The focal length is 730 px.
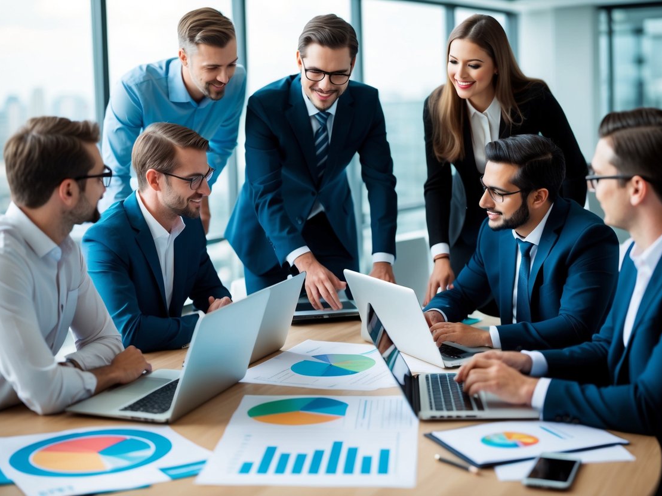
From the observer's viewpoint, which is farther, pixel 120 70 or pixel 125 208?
pixel 120 70

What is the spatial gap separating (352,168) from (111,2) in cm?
263

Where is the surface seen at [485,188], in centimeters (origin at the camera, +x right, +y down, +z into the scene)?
(59, -23, 281)

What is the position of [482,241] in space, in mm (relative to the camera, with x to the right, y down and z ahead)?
(553, -25, 2669)

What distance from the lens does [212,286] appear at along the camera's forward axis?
276 centimetres

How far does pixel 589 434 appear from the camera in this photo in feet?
5.07

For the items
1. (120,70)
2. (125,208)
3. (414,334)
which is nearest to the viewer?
(414,334)

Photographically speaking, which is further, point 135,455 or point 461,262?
point 461,262

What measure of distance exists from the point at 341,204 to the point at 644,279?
1690 mm

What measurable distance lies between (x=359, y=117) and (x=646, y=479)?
2.00 metres

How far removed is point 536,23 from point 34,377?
26.5ft

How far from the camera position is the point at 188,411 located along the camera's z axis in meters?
1.74

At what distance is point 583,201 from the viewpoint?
9.97ft

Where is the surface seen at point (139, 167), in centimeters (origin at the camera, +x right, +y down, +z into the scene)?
(-64, -27, 247)

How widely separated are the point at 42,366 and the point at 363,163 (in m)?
1.78

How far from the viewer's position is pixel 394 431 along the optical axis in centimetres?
160

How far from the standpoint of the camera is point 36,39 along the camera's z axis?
13.0 feet

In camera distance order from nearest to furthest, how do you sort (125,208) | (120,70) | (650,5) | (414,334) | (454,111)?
(414,334)
(125,208)
(454,111)
(120,70)
(650,5)

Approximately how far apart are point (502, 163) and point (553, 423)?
1.11 metres

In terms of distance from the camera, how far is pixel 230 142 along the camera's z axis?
3.45 metres

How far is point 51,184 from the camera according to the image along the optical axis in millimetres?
1796

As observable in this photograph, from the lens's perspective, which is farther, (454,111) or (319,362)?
(454,111)

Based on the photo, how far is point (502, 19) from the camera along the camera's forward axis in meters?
8.71
